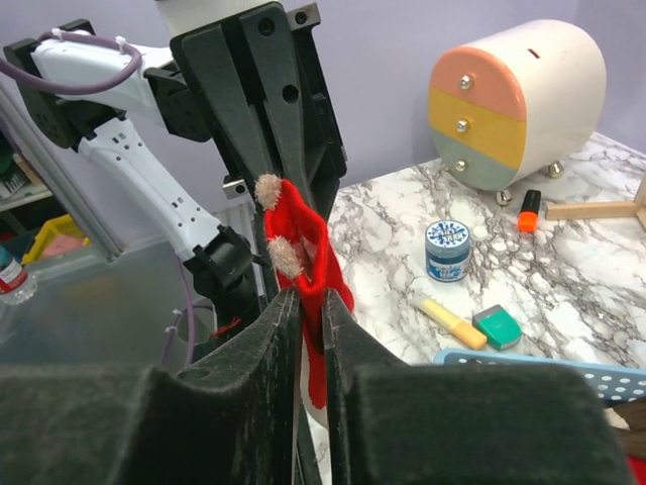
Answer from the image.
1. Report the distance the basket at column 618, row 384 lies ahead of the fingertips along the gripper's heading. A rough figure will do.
6 centimeters
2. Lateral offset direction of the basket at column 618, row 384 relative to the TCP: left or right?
Right
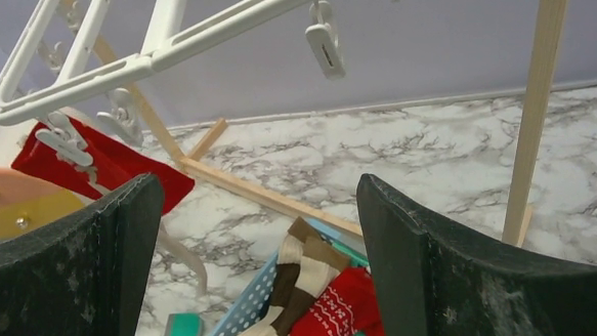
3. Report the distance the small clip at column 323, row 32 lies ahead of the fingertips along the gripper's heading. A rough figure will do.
12 centimeters
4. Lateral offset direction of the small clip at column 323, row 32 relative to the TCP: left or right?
Right
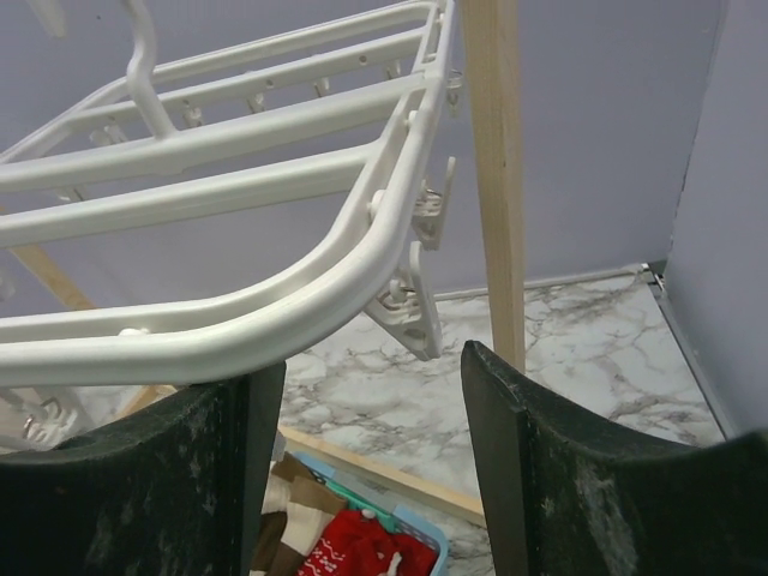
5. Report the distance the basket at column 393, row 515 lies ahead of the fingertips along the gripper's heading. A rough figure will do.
5 centimeters
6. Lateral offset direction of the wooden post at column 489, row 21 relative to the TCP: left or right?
Right
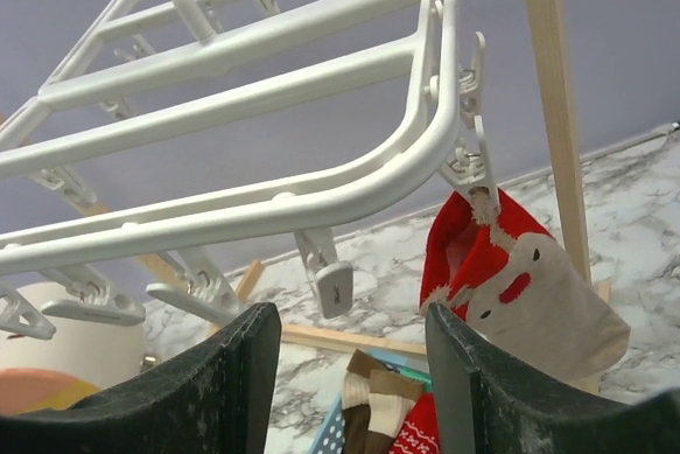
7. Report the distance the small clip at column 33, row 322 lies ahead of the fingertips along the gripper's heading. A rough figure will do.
7 centimeters
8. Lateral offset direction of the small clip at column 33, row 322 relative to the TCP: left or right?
Left
